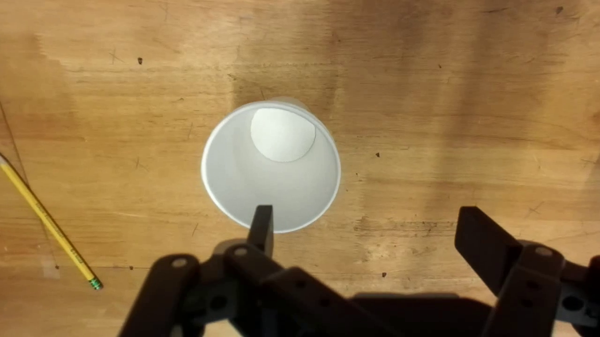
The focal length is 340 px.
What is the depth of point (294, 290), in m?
0.088
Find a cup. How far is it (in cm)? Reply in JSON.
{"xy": [272, 165], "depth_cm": 31.9}
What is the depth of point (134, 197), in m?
0.362
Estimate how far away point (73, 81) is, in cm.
31.9
